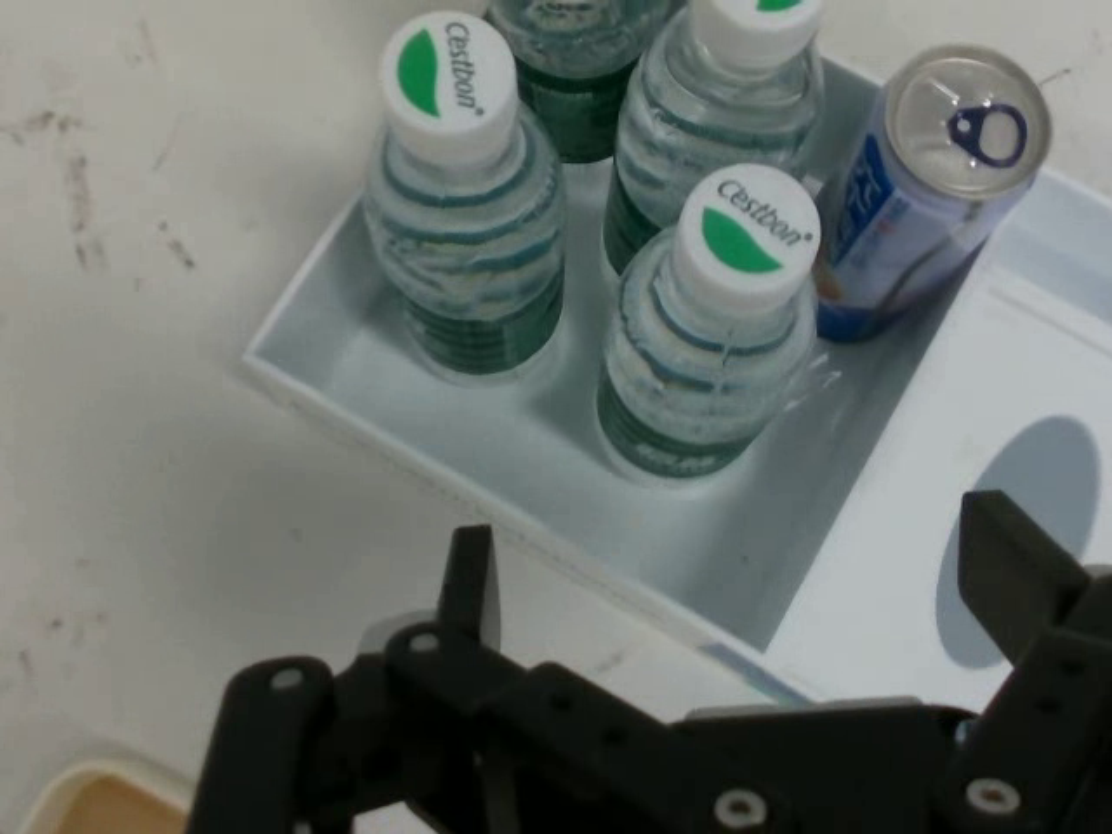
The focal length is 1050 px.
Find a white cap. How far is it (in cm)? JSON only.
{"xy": [449, 73], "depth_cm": 24.0}
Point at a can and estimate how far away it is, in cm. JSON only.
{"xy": [956, 146], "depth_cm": 29.9}
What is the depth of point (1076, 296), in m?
0.394
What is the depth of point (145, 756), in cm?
38.0
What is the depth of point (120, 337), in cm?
41.7
